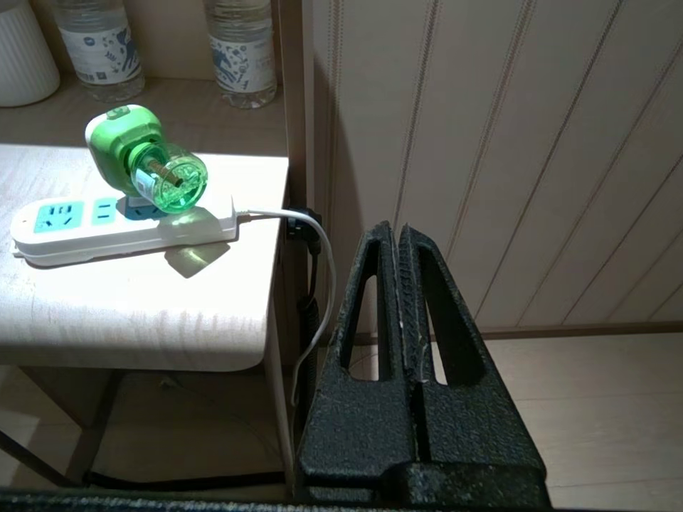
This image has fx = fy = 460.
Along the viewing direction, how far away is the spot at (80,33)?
49.1 cm
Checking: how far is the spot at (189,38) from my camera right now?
56.0 cm
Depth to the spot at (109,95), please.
53.8 cm
